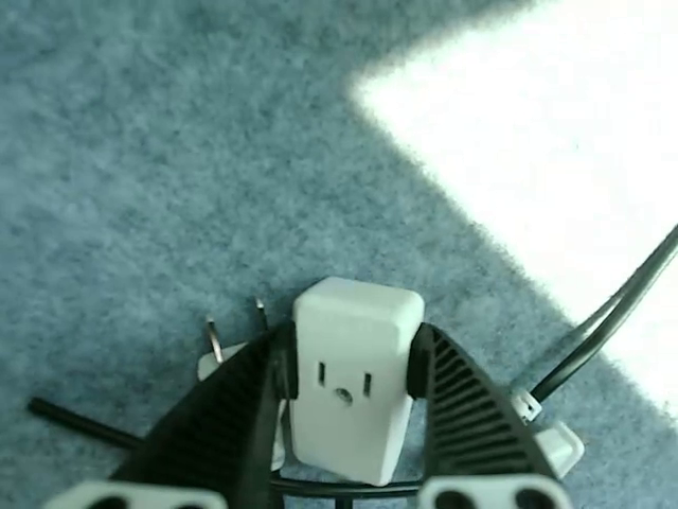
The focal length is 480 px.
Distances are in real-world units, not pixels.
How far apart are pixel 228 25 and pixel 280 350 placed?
81 mm

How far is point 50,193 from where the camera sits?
0.126 metres

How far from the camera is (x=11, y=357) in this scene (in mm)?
139

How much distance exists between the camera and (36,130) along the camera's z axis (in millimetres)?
120

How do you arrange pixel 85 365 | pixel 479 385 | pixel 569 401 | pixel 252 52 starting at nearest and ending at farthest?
pixel 479 385
pixel 252 52
pixel 85 365
pixel 569 401

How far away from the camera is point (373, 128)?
0.134m

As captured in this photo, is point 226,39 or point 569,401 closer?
point 226,39

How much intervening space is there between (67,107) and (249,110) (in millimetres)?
45

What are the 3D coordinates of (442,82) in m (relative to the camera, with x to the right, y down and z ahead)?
(0.025, -0.048, 0.132)

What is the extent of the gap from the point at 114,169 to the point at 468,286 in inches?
4.29

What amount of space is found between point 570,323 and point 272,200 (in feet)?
0.354

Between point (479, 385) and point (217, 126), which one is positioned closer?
point (479, 385)

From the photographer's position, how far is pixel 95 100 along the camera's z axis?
0.395 ft

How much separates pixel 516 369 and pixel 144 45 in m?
0.150

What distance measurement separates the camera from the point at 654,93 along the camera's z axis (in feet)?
0.464

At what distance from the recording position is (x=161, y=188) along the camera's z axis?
0.428ft

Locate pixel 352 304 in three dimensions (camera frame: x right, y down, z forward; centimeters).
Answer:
(0.0, 1.3, 12.5)

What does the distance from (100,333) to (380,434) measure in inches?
3.44

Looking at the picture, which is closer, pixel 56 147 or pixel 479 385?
pixel 479 385

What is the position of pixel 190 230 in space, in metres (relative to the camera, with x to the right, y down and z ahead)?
(-0.046, -0.007, 0.136)

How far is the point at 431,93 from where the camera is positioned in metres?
0.132

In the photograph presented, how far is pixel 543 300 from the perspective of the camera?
0.520 feet

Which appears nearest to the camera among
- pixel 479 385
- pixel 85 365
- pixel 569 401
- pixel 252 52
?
pixel 479 385
